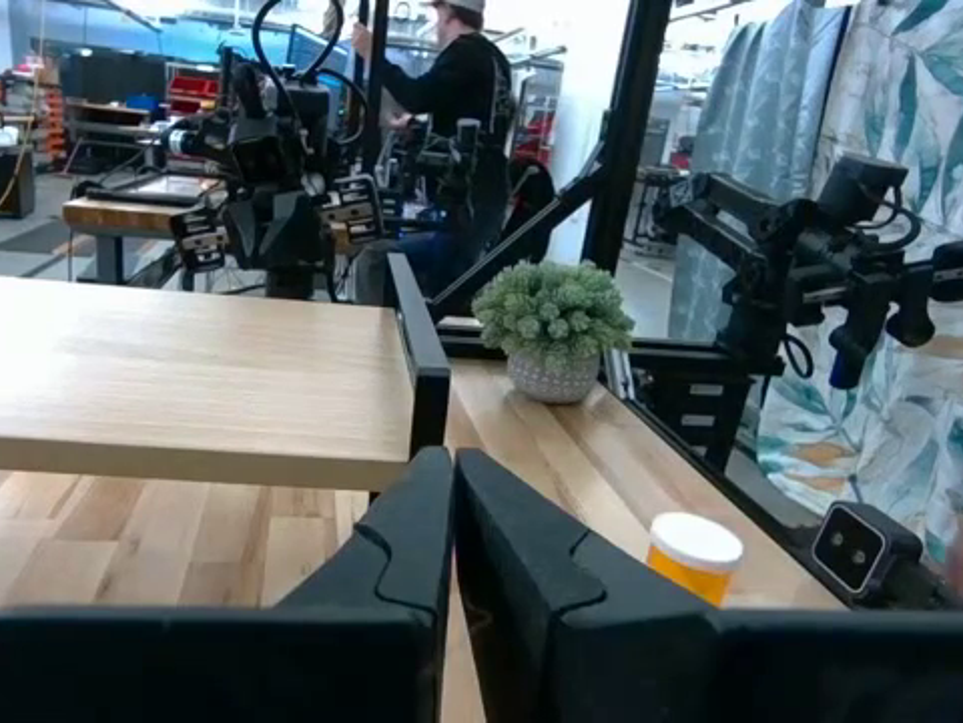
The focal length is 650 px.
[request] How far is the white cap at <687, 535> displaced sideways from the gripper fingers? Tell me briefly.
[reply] I'd say 15.1 centimetres to the right.
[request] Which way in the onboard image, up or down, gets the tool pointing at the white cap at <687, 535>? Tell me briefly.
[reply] Down, toward the white cap at <687, 535>.
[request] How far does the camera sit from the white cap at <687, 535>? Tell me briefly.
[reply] About 36.8 centimetres from the camera.
